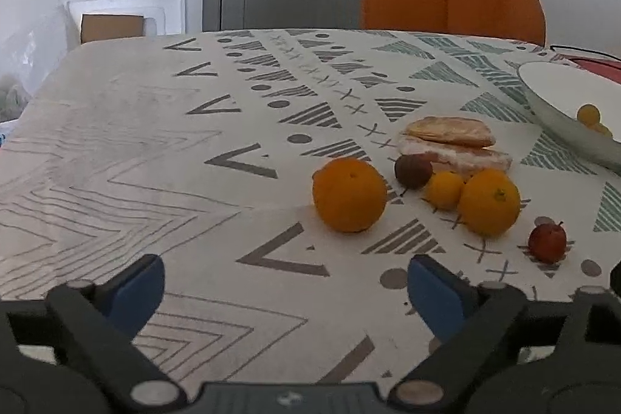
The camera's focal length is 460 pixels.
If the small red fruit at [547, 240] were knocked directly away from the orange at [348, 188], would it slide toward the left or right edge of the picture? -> Right
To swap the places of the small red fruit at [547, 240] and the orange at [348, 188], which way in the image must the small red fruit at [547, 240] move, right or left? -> Left
